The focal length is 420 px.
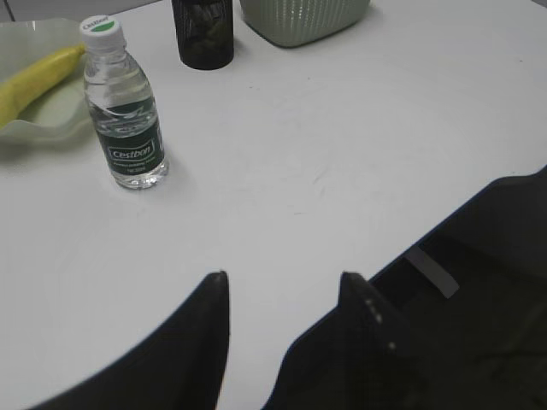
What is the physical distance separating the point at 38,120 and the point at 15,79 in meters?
0.051

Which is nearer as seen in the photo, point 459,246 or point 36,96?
point 36,96

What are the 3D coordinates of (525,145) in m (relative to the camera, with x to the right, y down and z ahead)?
(0.302, -0.053, 0.510)

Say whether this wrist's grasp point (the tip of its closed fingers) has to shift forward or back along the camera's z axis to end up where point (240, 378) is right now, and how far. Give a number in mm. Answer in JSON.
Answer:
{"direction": "forward", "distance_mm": 206}

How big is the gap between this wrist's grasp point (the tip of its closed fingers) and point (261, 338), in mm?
243

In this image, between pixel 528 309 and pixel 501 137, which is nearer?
pixel 501 137

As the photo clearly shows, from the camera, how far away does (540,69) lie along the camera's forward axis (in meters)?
0.613

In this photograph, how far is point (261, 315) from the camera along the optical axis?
14.13 inches

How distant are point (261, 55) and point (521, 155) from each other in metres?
0.362

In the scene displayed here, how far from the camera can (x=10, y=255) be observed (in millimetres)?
387

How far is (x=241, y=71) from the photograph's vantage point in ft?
1.909

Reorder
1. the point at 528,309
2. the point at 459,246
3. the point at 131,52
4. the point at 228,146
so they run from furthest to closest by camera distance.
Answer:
the point at 459,246
the point at 528,309
the point at 131,52
the point at 228,146

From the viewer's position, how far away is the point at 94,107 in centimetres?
36.2

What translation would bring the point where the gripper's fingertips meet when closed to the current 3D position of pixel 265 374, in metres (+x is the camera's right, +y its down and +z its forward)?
(-0.009, 0.108, 0.208)

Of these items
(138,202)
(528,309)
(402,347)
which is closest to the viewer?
(402,347)

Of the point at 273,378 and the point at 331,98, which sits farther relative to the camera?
the point at 331,98

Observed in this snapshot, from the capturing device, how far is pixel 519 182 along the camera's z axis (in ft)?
1.585

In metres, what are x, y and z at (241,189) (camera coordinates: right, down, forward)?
(-0.034, -0.001, 0.447)

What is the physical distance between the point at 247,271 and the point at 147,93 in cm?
18.2

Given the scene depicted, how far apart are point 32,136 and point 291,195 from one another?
0.278 m

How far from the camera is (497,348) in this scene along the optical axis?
103.2cm

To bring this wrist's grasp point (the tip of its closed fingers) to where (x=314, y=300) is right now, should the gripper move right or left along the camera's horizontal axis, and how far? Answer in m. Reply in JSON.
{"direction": "right", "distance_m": 0.033}

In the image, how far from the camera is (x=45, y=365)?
1.074 feet

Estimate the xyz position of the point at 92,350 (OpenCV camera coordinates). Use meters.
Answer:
(-0.143, 0.127, 0.335)

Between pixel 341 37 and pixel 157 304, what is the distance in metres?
0.483

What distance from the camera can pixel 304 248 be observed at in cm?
40.4

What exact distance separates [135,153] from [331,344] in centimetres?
25.1
